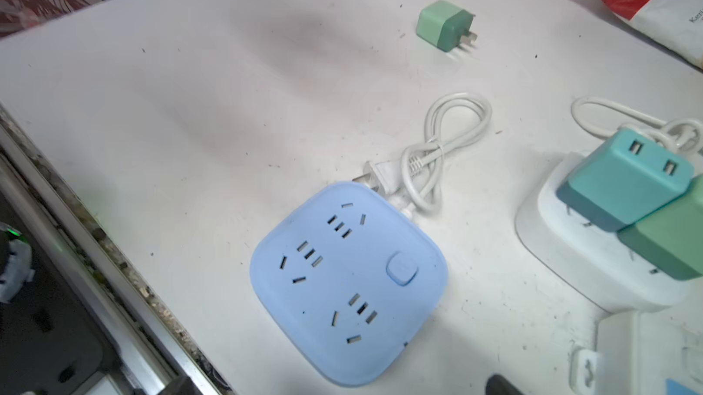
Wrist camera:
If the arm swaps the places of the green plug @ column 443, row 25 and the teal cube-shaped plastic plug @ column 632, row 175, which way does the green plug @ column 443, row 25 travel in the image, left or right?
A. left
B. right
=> B
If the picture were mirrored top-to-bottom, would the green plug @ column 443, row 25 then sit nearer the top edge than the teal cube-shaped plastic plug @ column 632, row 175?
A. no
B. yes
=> A
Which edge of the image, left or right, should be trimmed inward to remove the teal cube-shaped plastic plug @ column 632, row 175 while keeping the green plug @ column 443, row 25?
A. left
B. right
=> B
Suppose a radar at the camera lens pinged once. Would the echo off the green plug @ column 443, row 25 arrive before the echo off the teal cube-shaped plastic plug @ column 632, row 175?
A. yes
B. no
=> B
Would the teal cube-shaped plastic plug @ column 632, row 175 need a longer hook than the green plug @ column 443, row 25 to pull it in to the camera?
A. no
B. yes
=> A
